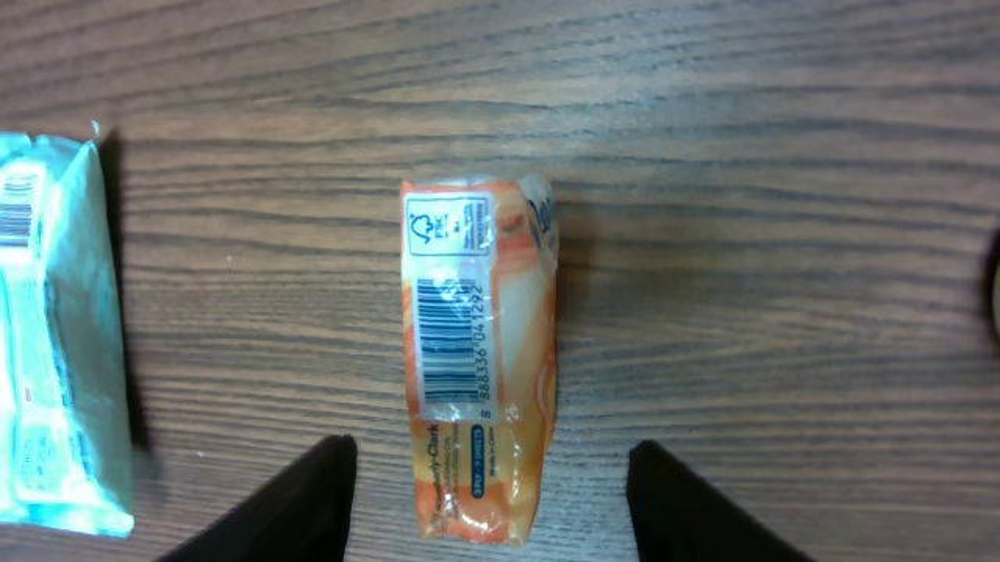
[request] If the wrist camera rolled 180 degrees about its lens axis, on which side of the orange tissue pack would the teal packet near column 64, row 411 appear, left or right?
1. left
2. right
[reply] 2.
[request] If the teal packet near column 64, row 411 were nudged away from the picture's centre line, which way would it travel, right or left?
1. right
2. left
[reply] 2.
